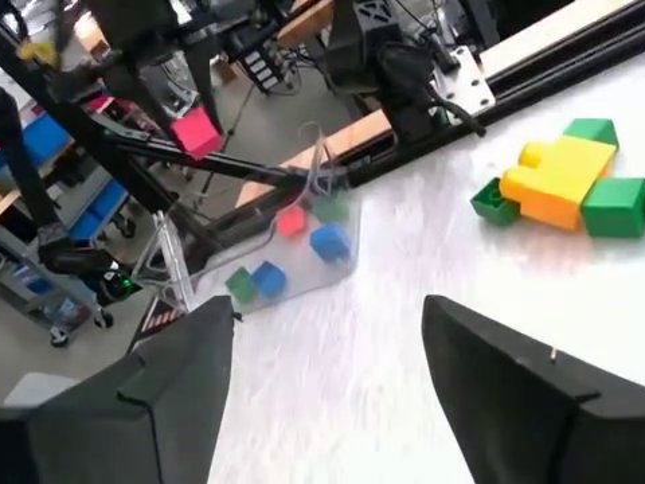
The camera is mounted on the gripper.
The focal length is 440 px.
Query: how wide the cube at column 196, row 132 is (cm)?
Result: 3 centimeters
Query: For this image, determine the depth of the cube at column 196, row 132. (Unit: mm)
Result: 376 millimeters
